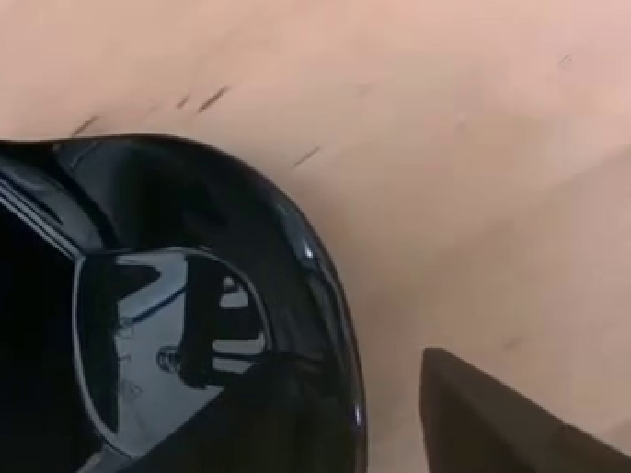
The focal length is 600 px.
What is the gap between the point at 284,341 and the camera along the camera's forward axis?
104 mm

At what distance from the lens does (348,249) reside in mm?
119

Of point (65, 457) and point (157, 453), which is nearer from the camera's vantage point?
point (157, 453)

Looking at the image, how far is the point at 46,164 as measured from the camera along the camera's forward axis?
0.105 m

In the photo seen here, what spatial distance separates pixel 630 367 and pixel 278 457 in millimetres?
72

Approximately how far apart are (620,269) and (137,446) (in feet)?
0.321

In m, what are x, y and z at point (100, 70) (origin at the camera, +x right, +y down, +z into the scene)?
(-0.044, -0.034, 0.124)

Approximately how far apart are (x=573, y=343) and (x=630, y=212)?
0.026m

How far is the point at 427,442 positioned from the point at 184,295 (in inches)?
1.97

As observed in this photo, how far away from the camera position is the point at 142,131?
0.124 meters

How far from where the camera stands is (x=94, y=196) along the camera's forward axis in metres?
0.106

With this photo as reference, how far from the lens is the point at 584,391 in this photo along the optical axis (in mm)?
114

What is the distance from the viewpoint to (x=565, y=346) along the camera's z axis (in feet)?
0.375

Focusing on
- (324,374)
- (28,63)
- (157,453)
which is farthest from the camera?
(28,63)

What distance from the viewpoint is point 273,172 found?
12.0cm

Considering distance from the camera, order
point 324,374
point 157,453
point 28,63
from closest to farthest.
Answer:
point 157,453, point 324,374, point 28,63

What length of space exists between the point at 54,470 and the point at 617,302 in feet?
0.372

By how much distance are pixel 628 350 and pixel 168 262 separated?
8.8cm

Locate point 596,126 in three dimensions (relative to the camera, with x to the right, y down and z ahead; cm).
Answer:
(5.1, -2.0, 11.1)

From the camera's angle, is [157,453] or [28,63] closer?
[157,453]

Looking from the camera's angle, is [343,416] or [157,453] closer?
[157,453]

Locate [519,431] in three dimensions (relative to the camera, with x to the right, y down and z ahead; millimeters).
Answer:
(25, 24, 72)

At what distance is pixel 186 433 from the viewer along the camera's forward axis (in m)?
0.070
